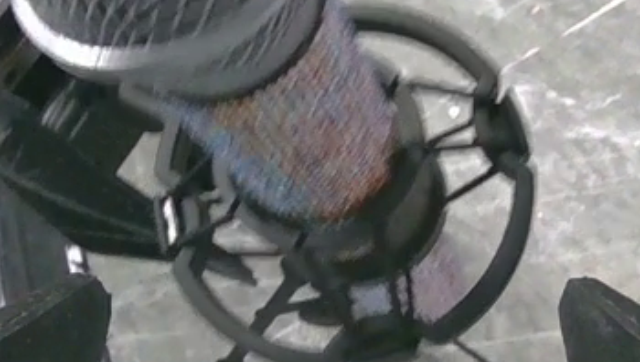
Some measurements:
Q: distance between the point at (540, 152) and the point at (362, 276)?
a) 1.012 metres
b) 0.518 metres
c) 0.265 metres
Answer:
c)
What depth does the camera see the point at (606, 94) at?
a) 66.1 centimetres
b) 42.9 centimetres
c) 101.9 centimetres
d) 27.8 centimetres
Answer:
b)
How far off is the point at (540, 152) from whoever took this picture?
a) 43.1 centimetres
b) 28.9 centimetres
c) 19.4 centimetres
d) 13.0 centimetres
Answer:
a)
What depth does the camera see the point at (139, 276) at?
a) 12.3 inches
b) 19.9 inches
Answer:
b)
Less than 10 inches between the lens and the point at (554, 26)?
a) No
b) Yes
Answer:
a)
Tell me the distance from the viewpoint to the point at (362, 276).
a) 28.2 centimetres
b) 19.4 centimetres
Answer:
b)
